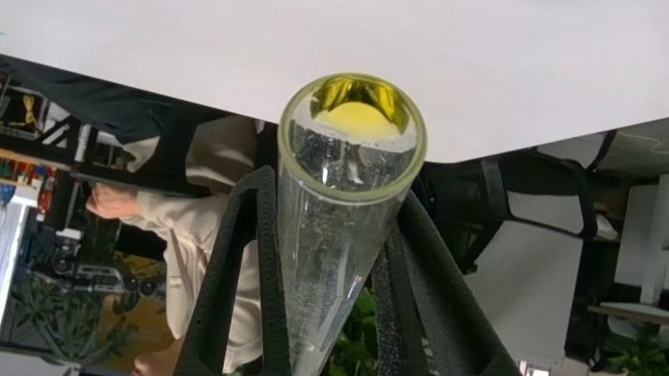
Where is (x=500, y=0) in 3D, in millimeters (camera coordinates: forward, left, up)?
(223, -58, 66)

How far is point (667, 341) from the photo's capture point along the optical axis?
312.7 cm

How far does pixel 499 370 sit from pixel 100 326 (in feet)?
11.77

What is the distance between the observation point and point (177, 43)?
0.34 metres

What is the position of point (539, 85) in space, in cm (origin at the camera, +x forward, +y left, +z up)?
(29.7, -9.6, 4.8)

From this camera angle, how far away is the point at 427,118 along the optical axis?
39.5 cm

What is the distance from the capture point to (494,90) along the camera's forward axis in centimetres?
31.4

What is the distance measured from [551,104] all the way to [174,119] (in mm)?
888

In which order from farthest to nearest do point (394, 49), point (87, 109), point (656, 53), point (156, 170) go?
point (87, 109), point (156, 170), point (394, 49), point (656, 53)

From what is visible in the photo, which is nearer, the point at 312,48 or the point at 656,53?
the point at 656,53

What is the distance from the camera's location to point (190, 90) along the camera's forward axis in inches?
17.59

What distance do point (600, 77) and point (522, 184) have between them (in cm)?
180.1

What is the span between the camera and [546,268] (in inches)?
109.31

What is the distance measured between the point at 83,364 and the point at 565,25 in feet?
12.03

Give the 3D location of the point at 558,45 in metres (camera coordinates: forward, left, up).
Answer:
(0.249, -0.087, 0.056)

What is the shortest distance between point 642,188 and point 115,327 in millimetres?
2935

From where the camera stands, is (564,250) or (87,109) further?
(564,250)

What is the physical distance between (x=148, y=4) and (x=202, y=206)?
0.80 m

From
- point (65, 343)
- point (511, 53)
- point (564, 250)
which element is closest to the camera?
point (511, 53)

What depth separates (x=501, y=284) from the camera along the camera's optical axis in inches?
107.57

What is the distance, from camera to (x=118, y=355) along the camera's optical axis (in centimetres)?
337.3

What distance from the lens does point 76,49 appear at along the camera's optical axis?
1.297 ft

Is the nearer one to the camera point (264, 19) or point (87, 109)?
point (264, 19)
